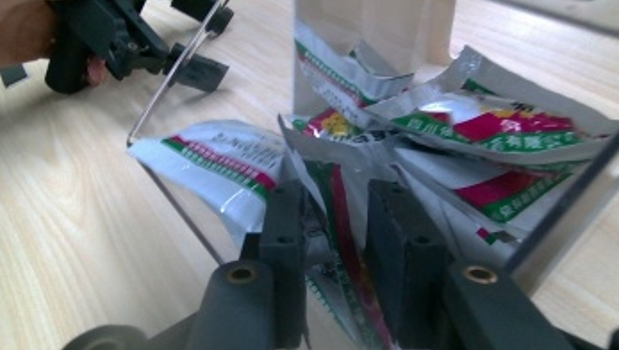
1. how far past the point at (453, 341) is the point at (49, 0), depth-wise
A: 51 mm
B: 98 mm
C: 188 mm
C
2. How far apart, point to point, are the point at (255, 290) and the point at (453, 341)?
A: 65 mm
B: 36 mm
B
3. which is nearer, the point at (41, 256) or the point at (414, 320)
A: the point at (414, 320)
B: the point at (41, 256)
A
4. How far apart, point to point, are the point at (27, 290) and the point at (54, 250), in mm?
24 mm
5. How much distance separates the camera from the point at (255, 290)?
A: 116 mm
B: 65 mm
B
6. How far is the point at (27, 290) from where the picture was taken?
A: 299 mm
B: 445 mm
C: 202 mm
C
